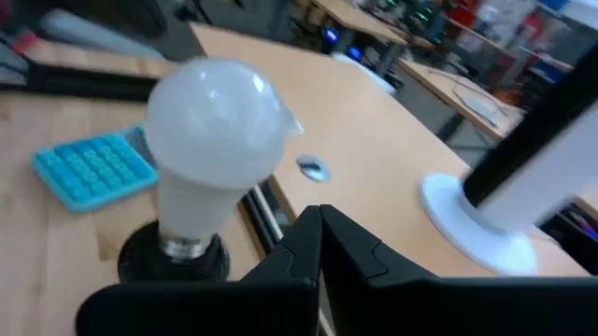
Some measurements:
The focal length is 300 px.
Between the point at x=515, y=151 and the point at x=105, y=109, the one that comes first in depth is the point at x=105, y=109.
From where the picture was taken, the point at x=61, y=94 is about 0.50 meters away.
In the comparison between the point at x=310, y=62 and the point at x=59, y=245, the closer to the camera is the point at x=59, y=245.
Of the point at x=27, y=156 and the point at x=476, y=170, the one with the larger depth is the point at x=476, y=170.
A straight line from the point at x=476, y=170 to the point at x=515, y=151 would be 0.10 meters long.
